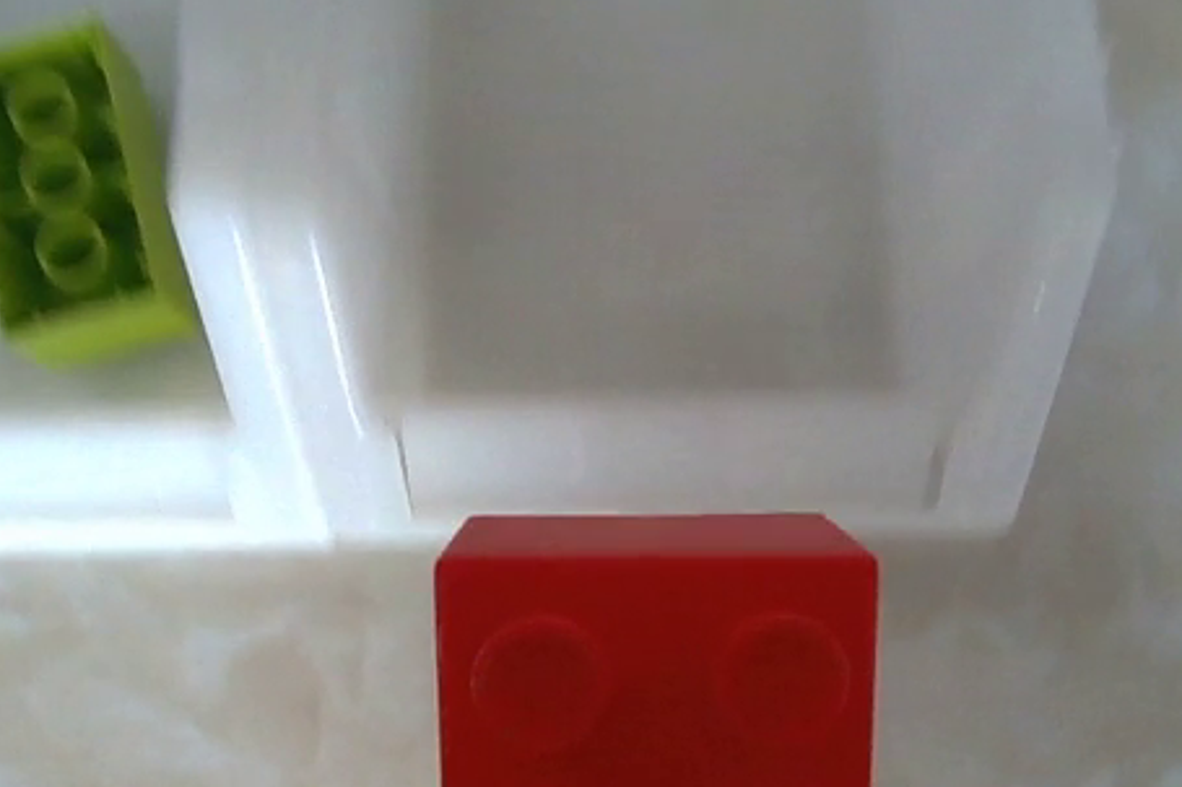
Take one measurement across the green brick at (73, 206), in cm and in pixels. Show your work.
True size: about 6.7 cm
Edge pixels: (38, 38), (106, 358)
Size in the image = sqrt((106 - 38)^2 + (358 - 38)^2) = 327 px
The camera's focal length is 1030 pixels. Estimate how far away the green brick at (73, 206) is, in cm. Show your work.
Distance from the camera = focal length * true size / size in the image = 1030 * 6.7 / 327 = 21.1 cm
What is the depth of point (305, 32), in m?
0.147
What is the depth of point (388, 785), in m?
0.201
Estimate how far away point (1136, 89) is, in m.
0.229
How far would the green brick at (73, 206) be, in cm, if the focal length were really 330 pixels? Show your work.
Distance from the camera = focal length * true size / size in the image = 330 * 6.7 / 327 = 6.8 cm
